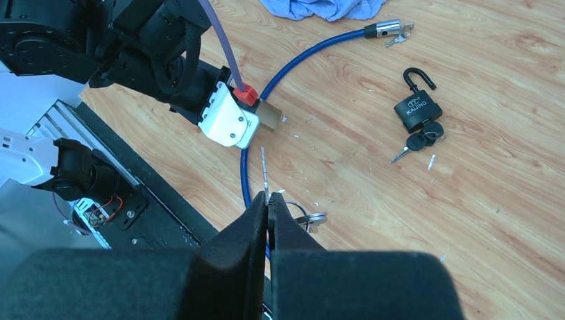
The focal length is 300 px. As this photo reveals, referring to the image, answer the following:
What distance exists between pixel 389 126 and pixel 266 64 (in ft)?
0.88

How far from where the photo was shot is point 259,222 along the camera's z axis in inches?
4.11

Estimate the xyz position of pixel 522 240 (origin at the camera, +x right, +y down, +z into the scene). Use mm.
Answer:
(319, 107, 392)

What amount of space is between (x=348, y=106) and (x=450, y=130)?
16.5 cm

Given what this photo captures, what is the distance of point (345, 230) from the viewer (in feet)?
1.49

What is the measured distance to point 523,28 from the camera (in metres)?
0.48

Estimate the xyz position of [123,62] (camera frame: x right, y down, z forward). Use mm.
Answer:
(-153, -93, 285)

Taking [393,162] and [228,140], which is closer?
[228,140]

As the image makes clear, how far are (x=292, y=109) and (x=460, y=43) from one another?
0.31 meters

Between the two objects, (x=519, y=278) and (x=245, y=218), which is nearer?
(x=245, y=218)

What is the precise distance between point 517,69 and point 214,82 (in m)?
0.47

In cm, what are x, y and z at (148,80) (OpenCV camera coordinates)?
(-14.0, -8.3, 31.0)

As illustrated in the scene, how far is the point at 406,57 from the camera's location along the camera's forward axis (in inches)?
20.47

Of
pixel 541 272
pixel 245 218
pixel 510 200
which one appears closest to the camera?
pixel 245 218

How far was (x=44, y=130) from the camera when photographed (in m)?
0.70

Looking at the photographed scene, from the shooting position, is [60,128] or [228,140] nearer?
[228,140]

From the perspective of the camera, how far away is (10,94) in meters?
0.64

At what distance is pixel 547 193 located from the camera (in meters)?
0.40

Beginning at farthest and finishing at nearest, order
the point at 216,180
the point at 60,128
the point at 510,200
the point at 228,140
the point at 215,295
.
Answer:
the point at 60,128 > the point at 216,180 > the point at 510,200 > the point at 228,140 > the point at 215,295

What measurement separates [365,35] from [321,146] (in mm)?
225

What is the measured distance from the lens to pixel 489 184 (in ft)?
1.39

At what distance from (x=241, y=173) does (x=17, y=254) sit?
1.674 feet

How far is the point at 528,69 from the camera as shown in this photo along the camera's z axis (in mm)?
459
